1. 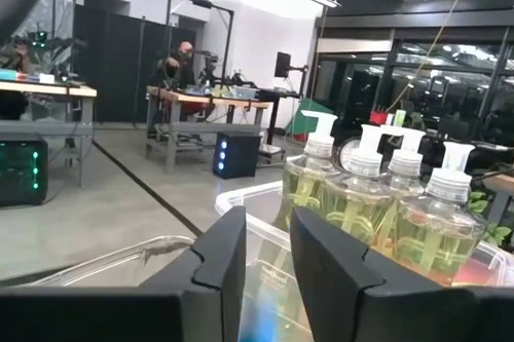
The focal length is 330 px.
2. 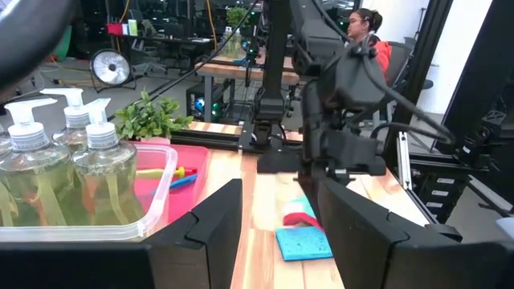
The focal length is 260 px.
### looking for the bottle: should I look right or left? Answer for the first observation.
right

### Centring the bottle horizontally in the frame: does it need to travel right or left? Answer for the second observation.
right

